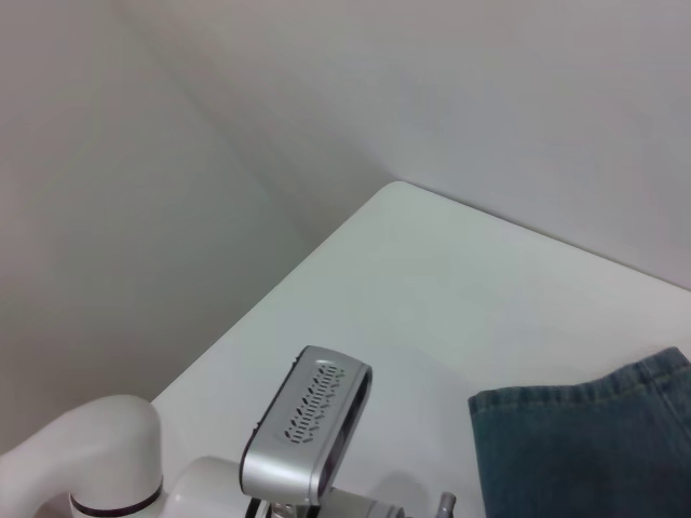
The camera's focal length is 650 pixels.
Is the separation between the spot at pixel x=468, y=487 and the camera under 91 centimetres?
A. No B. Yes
B
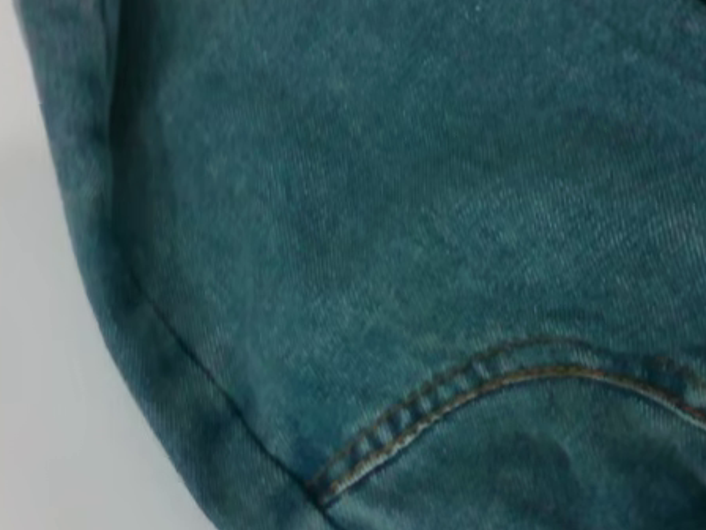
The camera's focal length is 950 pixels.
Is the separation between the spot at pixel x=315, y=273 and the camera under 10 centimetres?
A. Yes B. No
B
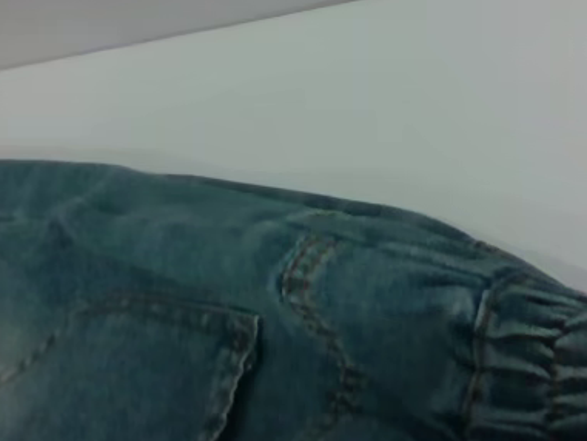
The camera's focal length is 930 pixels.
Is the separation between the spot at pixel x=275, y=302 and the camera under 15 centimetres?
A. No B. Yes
A
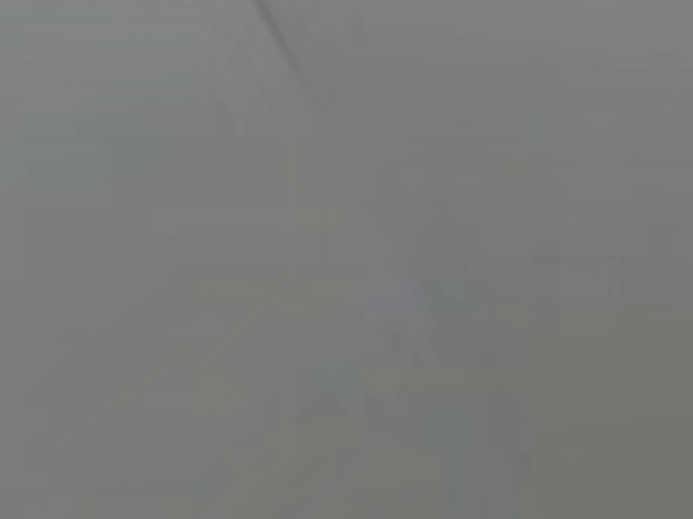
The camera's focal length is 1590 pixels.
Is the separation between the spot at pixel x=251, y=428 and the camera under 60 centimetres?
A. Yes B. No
A
